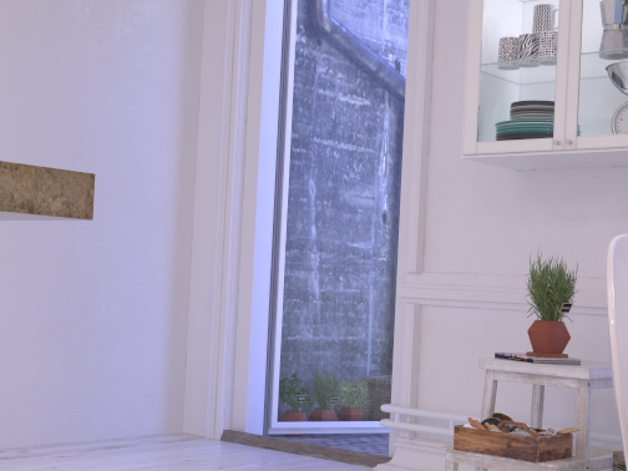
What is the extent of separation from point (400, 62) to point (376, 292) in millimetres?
1182

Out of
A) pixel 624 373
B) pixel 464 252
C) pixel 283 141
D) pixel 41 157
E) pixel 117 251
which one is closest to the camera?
pixel 624 373

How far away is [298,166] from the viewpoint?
5.44 m

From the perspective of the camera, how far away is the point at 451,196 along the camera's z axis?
4486 mm

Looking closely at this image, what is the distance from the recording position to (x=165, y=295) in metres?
5.30

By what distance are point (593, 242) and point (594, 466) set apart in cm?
94

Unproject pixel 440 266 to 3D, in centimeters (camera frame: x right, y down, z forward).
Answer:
(51, 12, 450)

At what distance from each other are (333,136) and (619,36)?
6.87ft

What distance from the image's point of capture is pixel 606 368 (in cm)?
352

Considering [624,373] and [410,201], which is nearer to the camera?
[624,373]

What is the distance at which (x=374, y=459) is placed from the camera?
463 centimetres

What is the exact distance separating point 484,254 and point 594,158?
0.69 meters

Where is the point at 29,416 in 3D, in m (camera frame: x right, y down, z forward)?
(-1.22, 0.78, 4.70)

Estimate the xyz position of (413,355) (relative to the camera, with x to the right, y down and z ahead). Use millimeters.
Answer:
(403, 491, 4502)

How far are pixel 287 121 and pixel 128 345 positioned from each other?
1.32 m

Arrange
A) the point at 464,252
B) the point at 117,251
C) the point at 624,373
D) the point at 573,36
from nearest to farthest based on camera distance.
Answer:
the point at 624,373
the point at 573,36
the point at 464,252
the point at 117,251

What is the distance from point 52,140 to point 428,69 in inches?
64.5

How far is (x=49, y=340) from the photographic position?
478 centimetres

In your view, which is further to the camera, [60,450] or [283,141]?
[283,141]

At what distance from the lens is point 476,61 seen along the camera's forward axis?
13.1 feet

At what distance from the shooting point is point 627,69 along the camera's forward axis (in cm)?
362

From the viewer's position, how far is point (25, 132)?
468 centimetres

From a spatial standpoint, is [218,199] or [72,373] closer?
[72,373]
